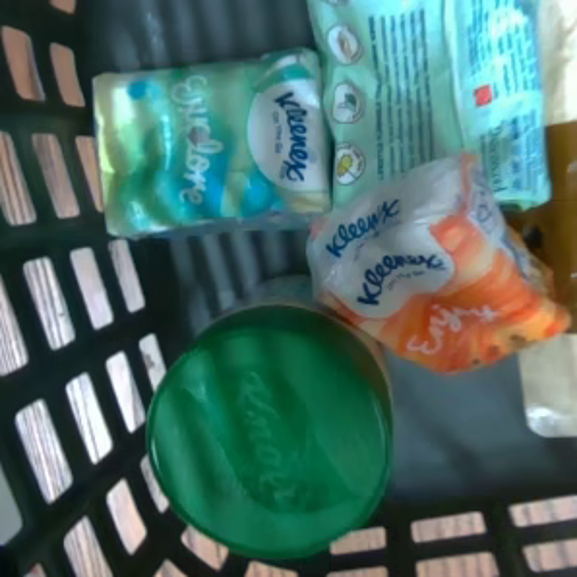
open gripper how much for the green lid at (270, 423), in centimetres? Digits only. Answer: 6.5
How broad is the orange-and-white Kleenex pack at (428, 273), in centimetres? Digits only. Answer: 5.2
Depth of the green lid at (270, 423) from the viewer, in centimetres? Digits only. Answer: 16.6
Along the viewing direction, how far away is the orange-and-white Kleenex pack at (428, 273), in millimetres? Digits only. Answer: 173
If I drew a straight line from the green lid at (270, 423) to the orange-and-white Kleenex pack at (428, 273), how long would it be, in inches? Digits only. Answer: 2.3
